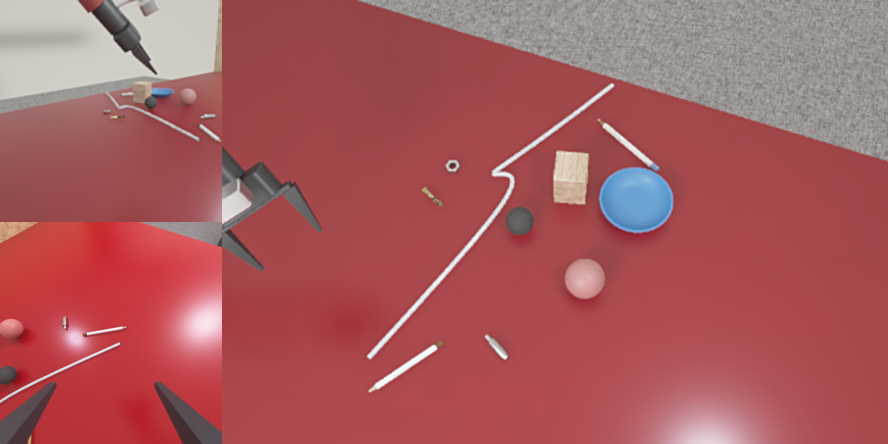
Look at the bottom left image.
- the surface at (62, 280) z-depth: 46.6 centimeters.
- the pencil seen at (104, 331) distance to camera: 32.0 centimeters.
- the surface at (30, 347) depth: 35.2 centimeters.
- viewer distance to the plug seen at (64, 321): 35.6 centimeters.
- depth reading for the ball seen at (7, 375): 28.7 centimeters.
